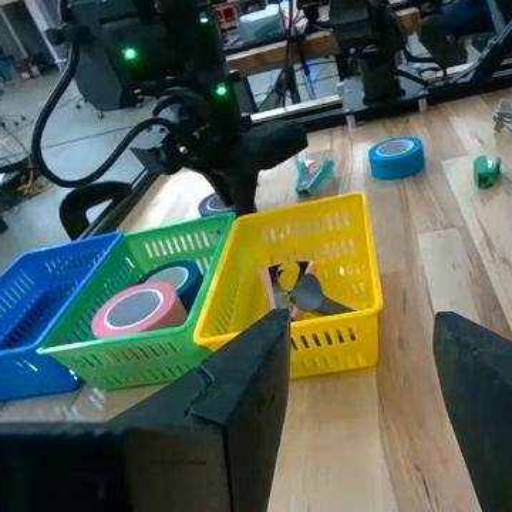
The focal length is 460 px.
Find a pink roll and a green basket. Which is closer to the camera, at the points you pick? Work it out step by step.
Pink roll: at (138, 309), depth: about 32.9 cm
Green basket: at (185, 243), depth: about 42.1 cm
Comparison: 32.9 < 42.1
Answer: pink roll
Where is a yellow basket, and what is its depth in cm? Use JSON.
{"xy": [349, 249], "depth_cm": 38.9}
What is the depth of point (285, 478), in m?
0.248
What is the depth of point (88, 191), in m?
0.620
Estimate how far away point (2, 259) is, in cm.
299.3
